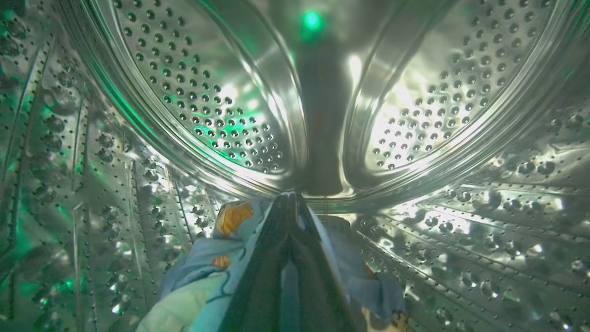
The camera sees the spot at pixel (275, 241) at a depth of 72 mm.
